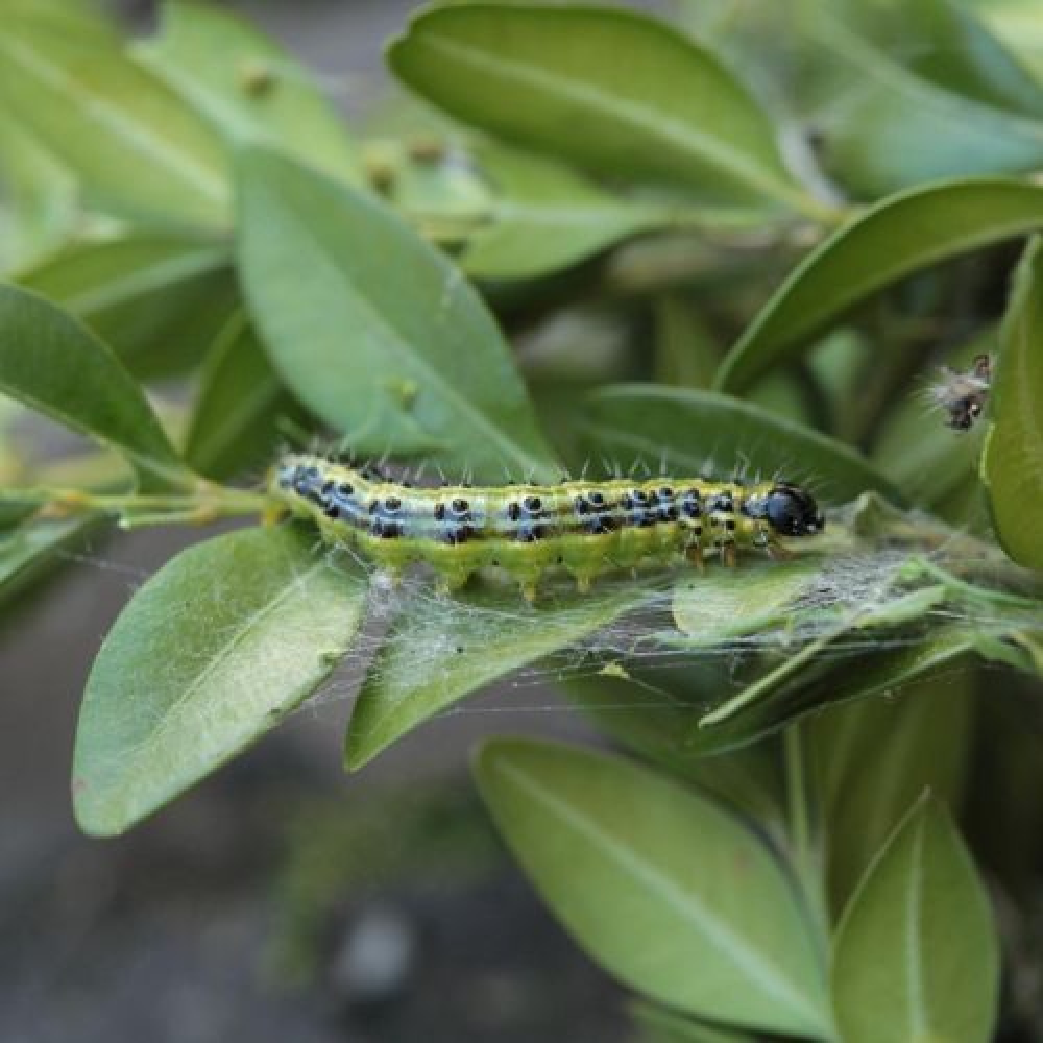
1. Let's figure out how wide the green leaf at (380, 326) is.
1.2 cm
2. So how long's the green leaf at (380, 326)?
2.7 cm
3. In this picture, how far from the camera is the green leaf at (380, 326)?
12.6 cm
